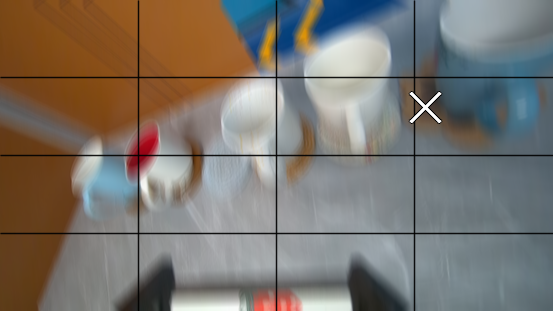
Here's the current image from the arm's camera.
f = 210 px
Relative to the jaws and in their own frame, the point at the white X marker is 0.200m to the right, 0.019m up and 0.187m forward.
